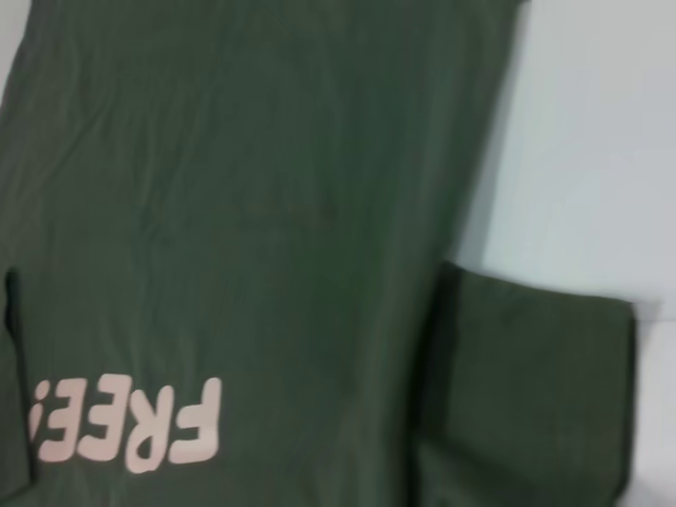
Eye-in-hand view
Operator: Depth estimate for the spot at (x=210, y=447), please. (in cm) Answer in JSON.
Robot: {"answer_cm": 35.8}
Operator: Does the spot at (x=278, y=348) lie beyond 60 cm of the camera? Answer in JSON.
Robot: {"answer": false}
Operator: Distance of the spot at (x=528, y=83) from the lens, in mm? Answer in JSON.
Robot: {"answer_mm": 340}
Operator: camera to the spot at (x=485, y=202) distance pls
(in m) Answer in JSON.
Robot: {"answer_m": 0.327}
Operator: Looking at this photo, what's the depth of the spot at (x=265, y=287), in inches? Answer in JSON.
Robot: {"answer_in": 15.0}
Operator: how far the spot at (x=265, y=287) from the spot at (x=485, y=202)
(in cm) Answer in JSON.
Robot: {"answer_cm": 13.8}
